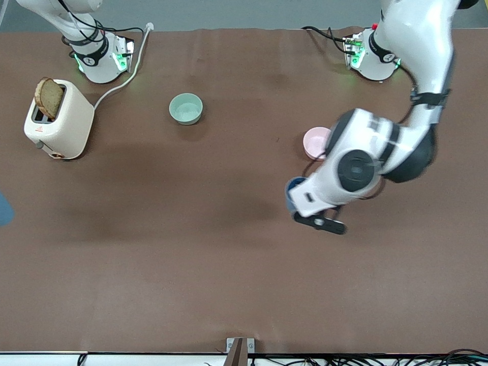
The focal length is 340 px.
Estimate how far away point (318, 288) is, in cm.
101.6
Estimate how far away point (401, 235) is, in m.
1.071
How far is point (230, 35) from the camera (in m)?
1.359
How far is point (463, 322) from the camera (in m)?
0.976
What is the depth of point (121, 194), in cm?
114.2
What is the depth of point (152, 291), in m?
1.028
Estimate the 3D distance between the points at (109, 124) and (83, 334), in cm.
71.0
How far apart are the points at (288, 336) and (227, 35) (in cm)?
112.8
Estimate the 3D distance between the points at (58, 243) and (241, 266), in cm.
59.5
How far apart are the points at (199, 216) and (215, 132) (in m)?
0.315
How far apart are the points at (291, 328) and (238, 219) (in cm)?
36.2
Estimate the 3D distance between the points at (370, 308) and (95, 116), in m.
1.139
